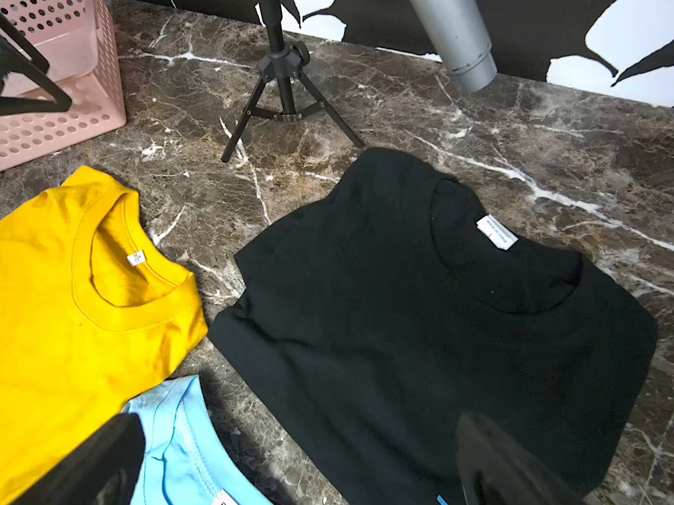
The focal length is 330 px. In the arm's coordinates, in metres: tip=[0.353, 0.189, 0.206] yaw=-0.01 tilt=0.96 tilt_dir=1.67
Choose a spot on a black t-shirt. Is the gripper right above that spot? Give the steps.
Black t-shirt: pixel (413, 324)
Where the gripper would land: (327, 423)
Error right in the picture ≈ 0.075 m
Error up in the picture ≈ 0.070 m
Picture right, in the arm's axes = (cos(yaw), sin(yaw)) = (cos(-0.01), sin(-0.01)) = (1.000, -0.010)
Picture up, in the arm's axes = (-sin(yaw), cos(yaw)) = (0.010, 1.000)
Move = error right × picture right + error up × picture up = 0.075 × (1.000, -0.010) + 0.070 × (0.010, 1.000) = (0.076, 0.069) m
Target = tip + move = (0.353, 0.189) + (0.076, 0.069) = (0.429, 0.258) m
Length of the move = √(0.076² + 0.069²) = 0.103 m
Lined up (within 0.02 m)? 0.103 ≥ 0.02, so no
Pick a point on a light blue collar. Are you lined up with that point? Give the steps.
Light blue collar: pixel (181, 464)
Where the gripper would land: (327, 423)
Error right in the picture ≈ -0.108 m
Error up in the picture ≈ -0.026 m
Picture right, in the arm's axes = (cos(yaw), sin(yaw)) = (cos(-0.01), sin(-0.01)) = (1.000, -0.010)
Picture up, in the arm's axes = (-sin(yaw), cos(yaw)) = (0.010, 1.000)
Move = error right × picture right + error up × picture up = -0.108 × (1.000, -0.010) + (-0.026) × (0.010, 1.000) = (-0.108, -0.025) m
Target = tip + move = (0.353, 0.189) + (-0.108, -0.025) = (0.245, 0.164) m
Length of the move = √((-0.108)² + (-0.025)²) = 0.111 m
Lined up (within 0.02 m)? 0.111 ≥ 0.02, so no
